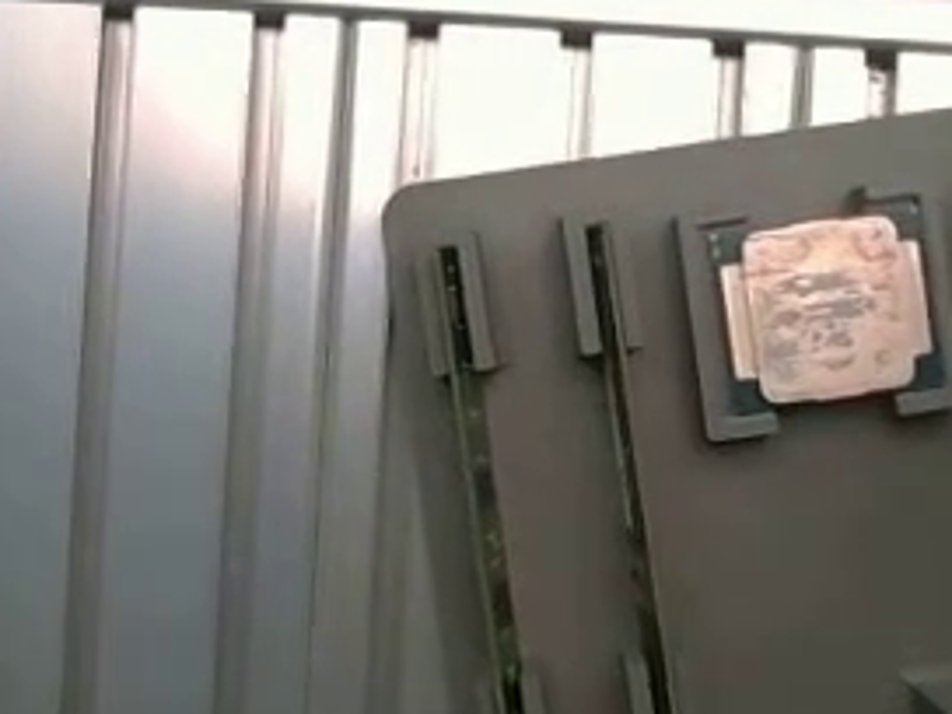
Depth reading at the processor chip at (834, 285)? Answer in metres.
=> approx. 0.336 meters
Please check if the processor chip at (834, 285)'s width goes beyond 0.03 meters. Answer yes or no.
=> yes
